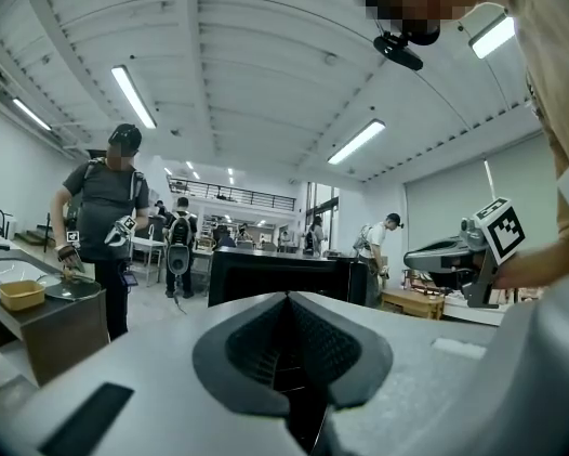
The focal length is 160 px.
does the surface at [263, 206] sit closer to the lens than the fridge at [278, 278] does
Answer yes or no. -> no
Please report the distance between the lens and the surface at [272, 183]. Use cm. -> approx. 493.5 cm
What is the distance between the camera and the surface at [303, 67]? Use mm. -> approx. 1300 mm
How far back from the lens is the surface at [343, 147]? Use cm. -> approx. 220.5 cm
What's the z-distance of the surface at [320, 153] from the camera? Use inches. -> approx. 115.6 in
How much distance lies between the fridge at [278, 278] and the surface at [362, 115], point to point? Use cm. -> approx. 252.6 cm
